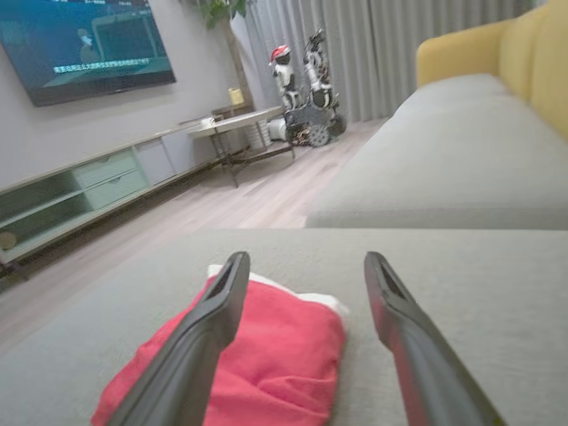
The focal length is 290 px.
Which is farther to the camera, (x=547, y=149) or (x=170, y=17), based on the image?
(x=170, y=17)

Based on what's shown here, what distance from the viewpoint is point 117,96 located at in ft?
7.866

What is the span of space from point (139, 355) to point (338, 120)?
3.122 metres

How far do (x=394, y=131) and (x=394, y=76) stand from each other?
2649 mm

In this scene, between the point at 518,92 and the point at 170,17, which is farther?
the point at 170,17

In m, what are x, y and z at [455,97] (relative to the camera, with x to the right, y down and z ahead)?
(0.812, -0.549, 1.368)

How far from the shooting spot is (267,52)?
3.771m

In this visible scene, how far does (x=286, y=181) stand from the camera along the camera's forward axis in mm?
2073

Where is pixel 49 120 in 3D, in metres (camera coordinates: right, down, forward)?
(-1.534, -0.604, 2.016)

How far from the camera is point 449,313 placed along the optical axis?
0.758ft

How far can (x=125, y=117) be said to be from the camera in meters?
2.440

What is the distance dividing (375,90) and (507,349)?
3.635 meters

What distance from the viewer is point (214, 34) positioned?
3249 millimetres

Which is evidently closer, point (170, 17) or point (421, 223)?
point (421, 223)

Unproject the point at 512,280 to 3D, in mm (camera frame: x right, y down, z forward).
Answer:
(207, 61, 245)

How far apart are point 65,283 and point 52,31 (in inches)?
66.40

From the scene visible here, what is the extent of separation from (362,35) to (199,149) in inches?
84.45

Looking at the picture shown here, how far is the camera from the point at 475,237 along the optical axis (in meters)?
0.327

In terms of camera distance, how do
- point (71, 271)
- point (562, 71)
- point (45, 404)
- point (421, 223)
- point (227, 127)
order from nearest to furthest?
point (45, 404) → point (421, 223) → point (562, 71) → point (71, 271) → point (227, 127)

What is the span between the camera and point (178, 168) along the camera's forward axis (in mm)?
2509

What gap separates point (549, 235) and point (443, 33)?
3.381 meters

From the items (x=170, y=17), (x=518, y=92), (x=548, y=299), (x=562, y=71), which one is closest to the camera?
(x=548, y=299)

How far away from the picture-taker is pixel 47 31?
2006 millimetres
